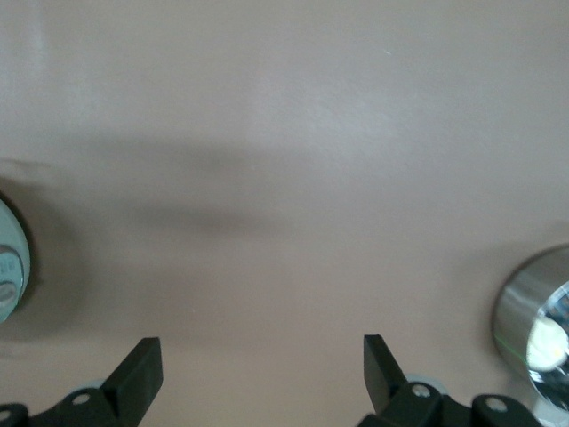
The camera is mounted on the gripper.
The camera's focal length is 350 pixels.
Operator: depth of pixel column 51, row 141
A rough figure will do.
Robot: 47 cm
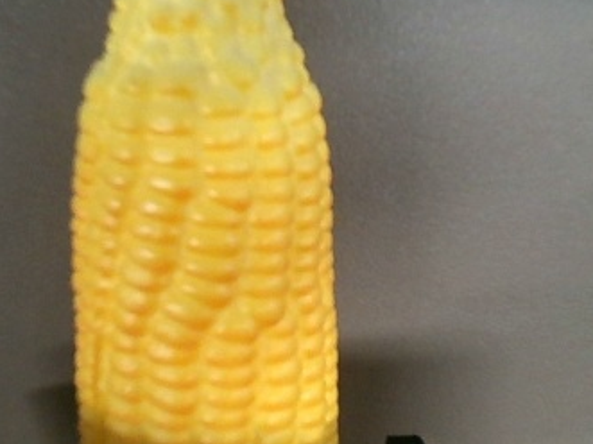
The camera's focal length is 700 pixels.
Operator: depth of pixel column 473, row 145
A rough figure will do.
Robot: 13 cm
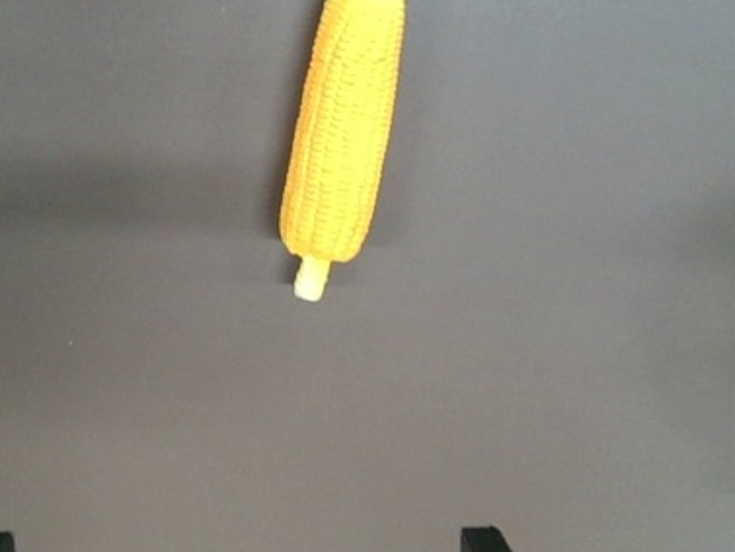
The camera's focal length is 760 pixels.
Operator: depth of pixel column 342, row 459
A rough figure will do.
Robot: 52 cm
